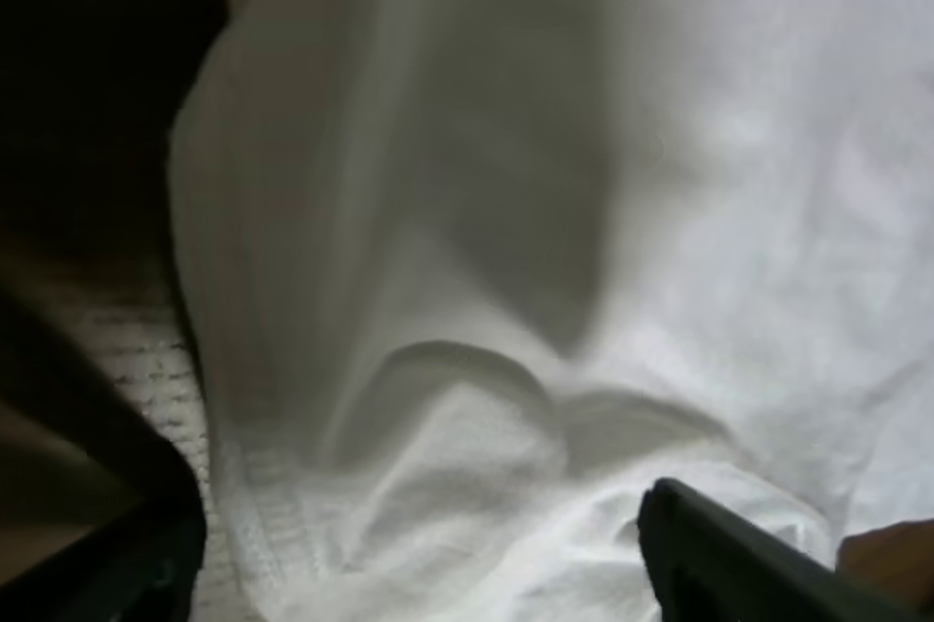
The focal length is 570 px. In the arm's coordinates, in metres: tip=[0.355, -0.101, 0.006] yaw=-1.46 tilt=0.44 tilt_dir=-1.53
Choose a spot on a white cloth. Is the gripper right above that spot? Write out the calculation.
White cloth: at (576, 222)
Spot straight below the gripper: (400, 479)
Offset right in the picture ≈ 0.036 m
Offset up in the picture ≈ 0.042 m
Picture right, in the arm's axes = (cos(yaw), sin(yaw)) = (cos(-1.46), sin(-1.46)) = (0.111, -0.994)
Picture up, in the arm's axes = (-sin(yaw), cos(yaw)) = (0.994, 0.111)
Move = offset right · picture right + offset up · picture up = 0.036 · (0.111, -0.994) + 0.042 · (0.994, 0.111) = (0.046, -0.031) m
Target = tip + move = (0.355, -0.101) + (0.046, -0.031) = (0.401, -0.132) m
Distance to move = √(0.046² + (-0.031)²) = 0.055 m
Lined up (within 0.02 m)? 0.055 ≥ 0.02, so no
